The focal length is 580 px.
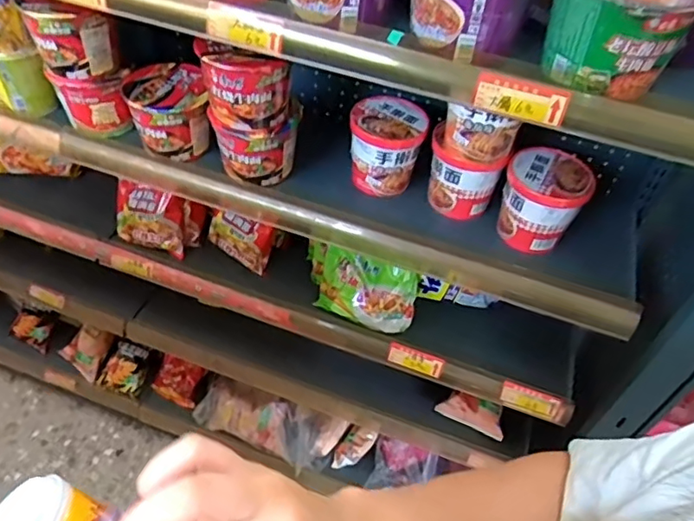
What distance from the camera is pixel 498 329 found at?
3.383ft

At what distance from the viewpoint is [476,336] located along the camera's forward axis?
3.334 ft

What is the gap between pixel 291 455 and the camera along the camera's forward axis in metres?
1.35

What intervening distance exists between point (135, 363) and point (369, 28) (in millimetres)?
1148

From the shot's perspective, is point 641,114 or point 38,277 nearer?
point 641,114

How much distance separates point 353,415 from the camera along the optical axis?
3.940 ft

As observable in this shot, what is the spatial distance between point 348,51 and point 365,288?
45.6cm

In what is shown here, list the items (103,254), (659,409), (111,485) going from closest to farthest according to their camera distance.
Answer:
1. (659,409)
2. (103,254)
3. (111,485)

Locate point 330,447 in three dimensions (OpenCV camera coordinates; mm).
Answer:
(-39, 434, 1338)

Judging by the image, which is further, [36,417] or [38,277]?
[36,417]

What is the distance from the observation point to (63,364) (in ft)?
4.95

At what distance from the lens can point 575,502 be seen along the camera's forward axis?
381mm

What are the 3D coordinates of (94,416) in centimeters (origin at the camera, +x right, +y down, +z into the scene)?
(-68.8, 42.6, 156.9)

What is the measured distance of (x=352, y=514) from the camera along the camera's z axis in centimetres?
32.6

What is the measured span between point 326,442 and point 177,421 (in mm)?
403

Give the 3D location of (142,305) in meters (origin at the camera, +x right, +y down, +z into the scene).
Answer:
(-0.455, 0.101, 1.279)

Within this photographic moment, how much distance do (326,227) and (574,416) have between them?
51.4cm

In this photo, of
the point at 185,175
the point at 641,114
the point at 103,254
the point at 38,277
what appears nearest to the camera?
the point at 641,114

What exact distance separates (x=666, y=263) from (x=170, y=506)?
1041 millimetres

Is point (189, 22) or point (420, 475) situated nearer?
point (189, 22)

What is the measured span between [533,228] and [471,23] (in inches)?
12.48

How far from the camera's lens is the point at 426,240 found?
804 millimetres

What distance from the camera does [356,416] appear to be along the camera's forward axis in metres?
1.20
